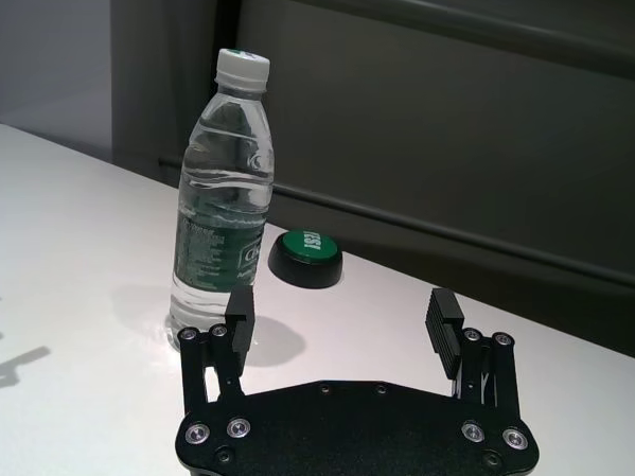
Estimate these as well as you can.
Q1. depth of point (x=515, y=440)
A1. 10 cm.

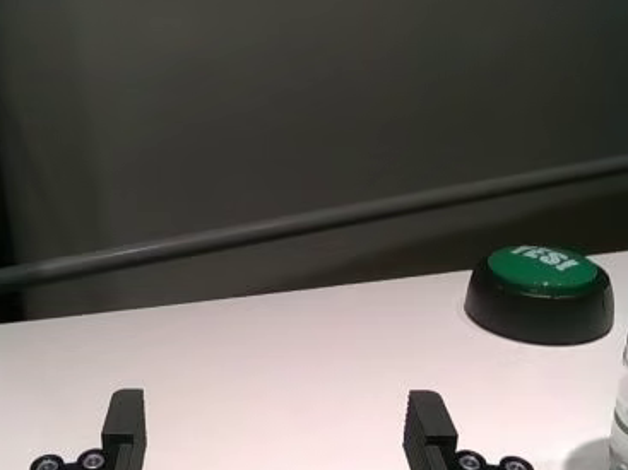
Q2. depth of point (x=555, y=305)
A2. 40 cm.

